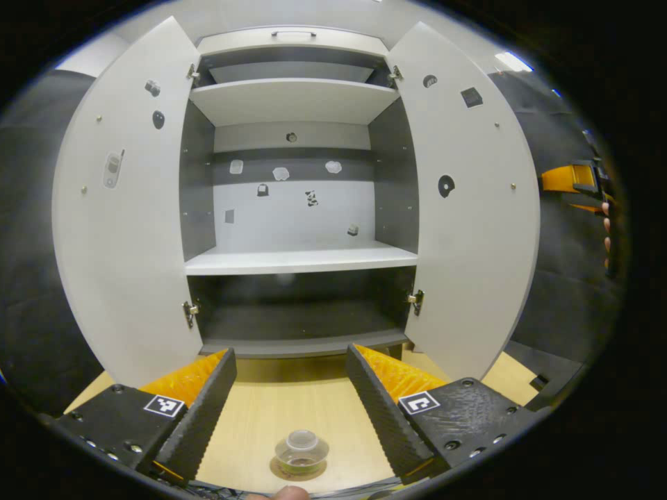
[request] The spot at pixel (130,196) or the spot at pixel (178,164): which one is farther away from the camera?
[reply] the spot at pixel (178,164)
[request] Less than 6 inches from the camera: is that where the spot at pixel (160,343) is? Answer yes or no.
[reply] no
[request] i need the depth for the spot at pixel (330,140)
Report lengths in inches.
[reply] 23.5 inches
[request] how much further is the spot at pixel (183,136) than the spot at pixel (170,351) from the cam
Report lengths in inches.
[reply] 2.7 inches
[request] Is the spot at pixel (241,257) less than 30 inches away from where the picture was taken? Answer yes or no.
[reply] yes
